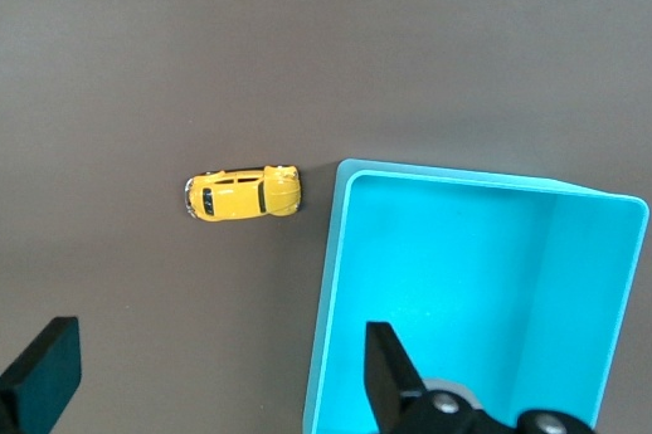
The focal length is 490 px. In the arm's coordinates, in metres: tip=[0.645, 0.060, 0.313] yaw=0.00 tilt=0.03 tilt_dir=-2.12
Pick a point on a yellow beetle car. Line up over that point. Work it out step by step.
Yellow beetle car: at (243, 193)
Spot straight below the gripper: (249, 171)
Gap right in the picture ≈ -0.005 m
Gap up in the picture ≈ -0.017 m
Picture right, in the arm's axes = (cos(yaw), sin(yaw)) = (cos(0.00), sin(0.00)) = (1.000, 0.000)
Picture up, in the arm's axes = (-sin(yaw), cos(yaw)) = (0.000, 1.000)
Move = gap right × picture right + gap up × picture up = -0.005 × (1.000, 0.000) + (-0.017) × (0.000, 1.000) = (-0.005, -0.017) m
Target = tip + move = (0.645, 0.060) + (-0.005, -0.017) = (0.640, 0.043) m
Length of the move = √((-0.005)² + (-0.017)²) = 0.018 m
Lined up before the move (within 0.02 m)? 0.018 < 0.02, so yes
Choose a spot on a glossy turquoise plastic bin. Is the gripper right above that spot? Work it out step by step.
Glossy turquoise plastic bin: at (500, 274)
Spot straight below the gripper: (249, 171)
Gap right in the picture ≈ 0.254 m
Gap up in the picture ≈ -0.112 m
Picture right, in the arm's axes = (cos(yaw), sin(yaw)) = (cos(0.00), sin(0.00)) = (1.000, 0.000)
Picture up, in the arm's axes = (-sin(yaw), cos(yaw)) = (0.000, 1.000)
Move = gap right × picture right + gap up × picture up = 0.254 × (1.000, 0.000) + (-0.112) × (0.000, 1.000) = (0.254, -0.112) m
Target = tip + move = (0.645, 0.060) + (0.254, -0.112) = (0.899, -0.052) m
Length of the move = √(0.254² + (-0.112)²) = 0.278 m
Lined up (within 0.02 m)? 0.278 ≥ 0.02, so no
